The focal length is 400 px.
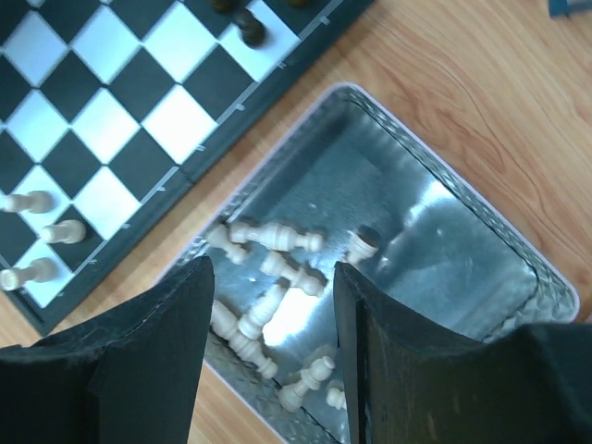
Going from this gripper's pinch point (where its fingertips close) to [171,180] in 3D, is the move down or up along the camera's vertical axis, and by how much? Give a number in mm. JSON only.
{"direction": "up", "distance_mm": 44}

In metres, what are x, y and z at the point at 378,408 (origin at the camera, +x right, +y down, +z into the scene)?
(0.015, 0.034, 0.072)

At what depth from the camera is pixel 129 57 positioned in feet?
0.81

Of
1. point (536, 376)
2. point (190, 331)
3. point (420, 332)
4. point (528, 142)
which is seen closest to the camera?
point (536, 376)

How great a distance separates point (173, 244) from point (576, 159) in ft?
0.86

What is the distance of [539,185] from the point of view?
24.2 cm

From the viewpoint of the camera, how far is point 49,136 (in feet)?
0.85

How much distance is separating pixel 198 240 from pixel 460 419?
20.0cm

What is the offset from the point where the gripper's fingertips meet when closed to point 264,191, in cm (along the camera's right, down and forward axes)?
(-1.2, -3.7, 11.3)

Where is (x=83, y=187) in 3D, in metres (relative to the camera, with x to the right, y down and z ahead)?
(-0.142, -0.023, 0.261)

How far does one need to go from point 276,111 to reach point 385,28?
85mm

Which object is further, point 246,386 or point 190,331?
point 246,386

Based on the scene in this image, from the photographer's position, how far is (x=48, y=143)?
0.26 meters

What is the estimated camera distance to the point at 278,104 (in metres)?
0.26

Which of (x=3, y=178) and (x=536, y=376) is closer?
(x=536, y=376)

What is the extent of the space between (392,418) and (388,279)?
0.20 m

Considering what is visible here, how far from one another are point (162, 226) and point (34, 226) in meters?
0.09

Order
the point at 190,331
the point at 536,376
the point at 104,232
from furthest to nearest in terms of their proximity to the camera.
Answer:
the point at 104,232 → the point at 190,331 → the point at 536,376

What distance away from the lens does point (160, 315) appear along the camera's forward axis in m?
0.09

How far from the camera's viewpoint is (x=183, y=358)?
0.345ft

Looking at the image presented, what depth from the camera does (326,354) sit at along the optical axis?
266 mm

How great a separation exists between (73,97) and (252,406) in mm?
226

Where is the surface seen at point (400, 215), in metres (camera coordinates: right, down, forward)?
(0.066, -0.004, 0.253)

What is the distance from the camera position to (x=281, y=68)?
23.7 cm

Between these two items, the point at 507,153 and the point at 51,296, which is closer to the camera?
the point at 507,153

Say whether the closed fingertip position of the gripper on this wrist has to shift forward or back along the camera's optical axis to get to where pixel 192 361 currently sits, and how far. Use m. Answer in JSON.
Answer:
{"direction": "back", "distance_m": 0.035}

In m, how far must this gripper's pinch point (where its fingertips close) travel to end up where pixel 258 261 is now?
0.12
